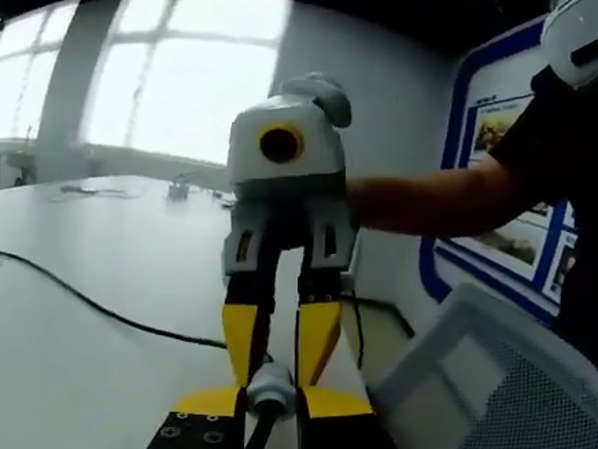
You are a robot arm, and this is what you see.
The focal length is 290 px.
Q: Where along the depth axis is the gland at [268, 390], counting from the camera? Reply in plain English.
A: The depth is 10.5 centimetres.
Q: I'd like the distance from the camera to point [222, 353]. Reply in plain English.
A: 29.2 centimetres from the camera.
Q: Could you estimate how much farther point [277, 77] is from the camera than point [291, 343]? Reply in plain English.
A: Roughly 184.4 centimetres farther from the camera.
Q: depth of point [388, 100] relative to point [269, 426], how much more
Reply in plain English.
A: Around 214.2 centimetres deeper.
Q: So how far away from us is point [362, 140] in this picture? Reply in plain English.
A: Estimated at 228.7 centimetres.
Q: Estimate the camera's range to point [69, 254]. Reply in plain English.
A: 39.7 centimetres, roughly.
